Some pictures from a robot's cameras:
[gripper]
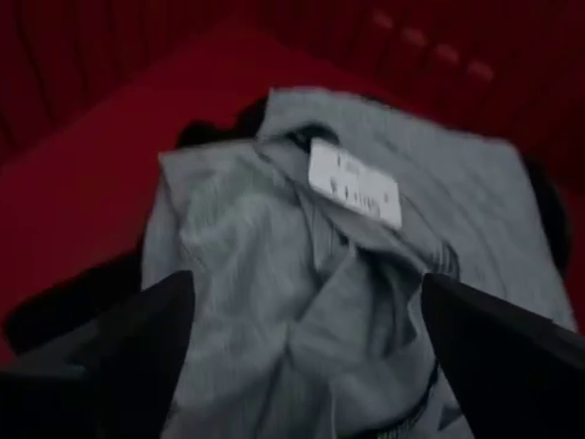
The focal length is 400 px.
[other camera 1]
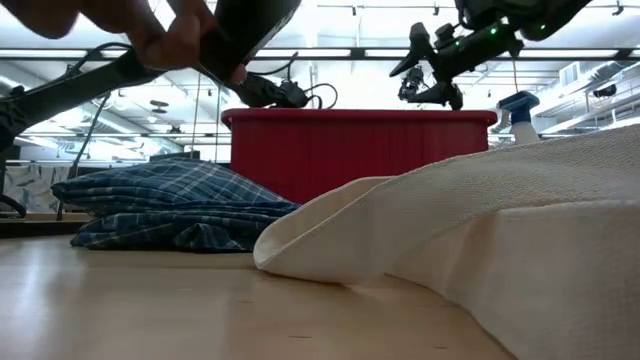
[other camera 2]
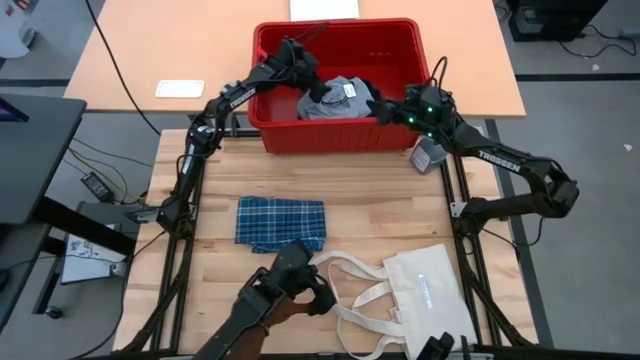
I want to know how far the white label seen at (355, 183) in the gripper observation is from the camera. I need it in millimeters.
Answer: I'd estimate 186 mm.
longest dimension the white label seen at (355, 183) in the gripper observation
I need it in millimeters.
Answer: I make the white label seen at (355, 183) in the gripper observation about 49 mm.
